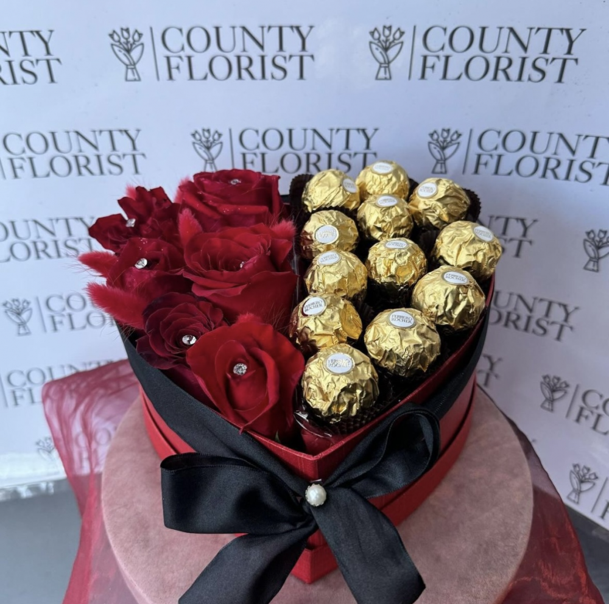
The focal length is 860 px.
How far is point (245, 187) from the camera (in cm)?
43.3
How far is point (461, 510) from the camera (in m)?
0.415
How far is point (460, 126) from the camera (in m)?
0.496
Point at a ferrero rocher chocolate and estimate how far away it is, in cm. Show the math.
Location: (340, 383)
Endpoints: (312, 408), (367, 357)
Size in the image = √((367 - 312)² + (408 - 357)²) = 75 px
True size ≈ 3.1 cm
Distance = focal length × true size / size in the image = 860 × 3.1 / 75 = 35.5 cm
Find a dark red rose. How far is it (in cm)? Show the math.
Location: (249, 376)
Endpoints: (211, 331), (292, 428)
Size in the image = √((292 - 211)² + (428 - 331)²) = 126 px
True size ≈ 5.3 cm
Distance = focal length × true size / size in the image = 860 × 5.3 / 126 = 36.2 cm
